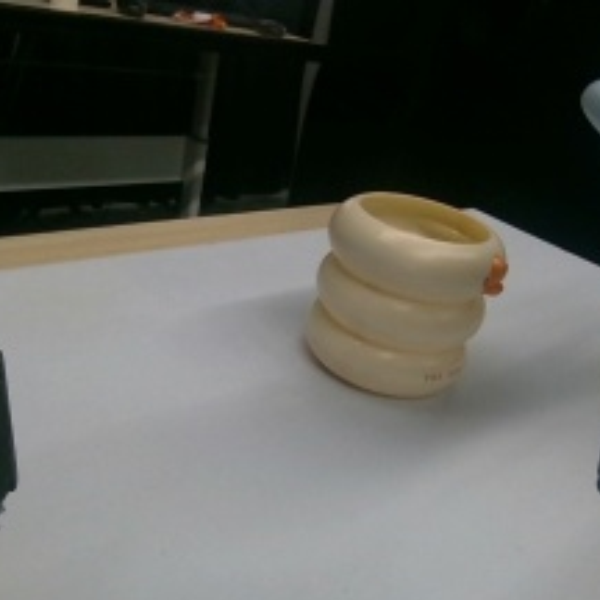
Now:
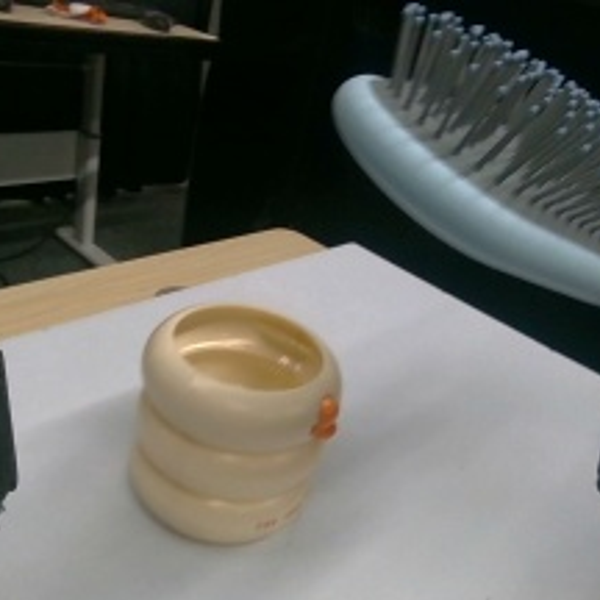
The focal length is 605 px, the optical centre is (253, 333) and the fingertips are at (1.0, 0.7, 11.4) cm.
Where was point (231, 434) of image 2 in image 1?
[412, 281]
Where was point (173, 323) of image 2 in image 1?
[356, 200]
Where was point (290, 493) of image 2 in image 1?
[452, 353]
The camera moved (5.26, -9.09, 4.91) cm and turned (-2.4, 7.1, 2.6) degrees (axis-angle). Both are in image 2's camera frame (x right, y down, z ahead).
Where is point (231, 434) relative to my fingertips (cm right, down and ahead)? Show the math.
Same point in image 1: (412, 281)
Lens distortion: small
Corrected for the turn = (412, 281) rotated by (2.4, -7.1, -2.6) degrees = (332, 252)
Parallax in y = 252 - 434 = -182 px
Pixels from centre = 252 - 333 = -81 px
Depth = (focal length · move down - pixels from centre · move ahead) / parallax = (605 · (-9.09) - (-81) · 4.91) / (-182) = (-5499.45 - (-397.71)) / (-182) = -5101.74 / (-182) = 28.0 cm
Right of the camera = (x - centre x) · depth / focal length = (231 - 253) · 28.0 / 605 = -1.0 cm
Down from the camera = (y - centre y) · depth / focal length = (434 - 333) · 28.0 / 605 = 4.7 cm
From the fingertips = (right, down, depth) - fingertips = (-1.0, 4.7, 28.0) - (1.0, 0.7, 11.4) = (-2.0, 4.0, 16.6) cm
Between the fingers? no
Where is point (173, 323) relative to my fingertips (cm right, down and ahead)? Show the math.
Same point in image 1: (356, 200)
Lens distortion: small
Corrected for the turn = (356, 200) rotated by (2.4, -7.1, -2.6) degrees = (274, 172)
Parallax in y = 172 - 323 = -151 px
Pixels from centre = 172 - 333 = -161 px
Depth = (focal length · move down - pixels from centre · move ahead) / parallax = (605 · (-9.09) - (-161) · 4.91) / (-151) = (-5499.45 - (-790.51)) / (-151) = -4708.94 / (-151) = 31.2 cm
Right of the camera = (x - centre x) · depth / focal length = (173 - 253) · 31.2 / 605 = -4.1 cm
Down from the camera = (y - centre y) · depth / focal length = (323 - 333) · 31.2 / 605 = -0.5 cm
From the fingertips = (right, down, depth) - fingertips = (-4.1, -0.5, 31.2) - (1.0, 0.7, 11.4) = (-5.1, -1.2, 19.8) cm
Between the fingers? no
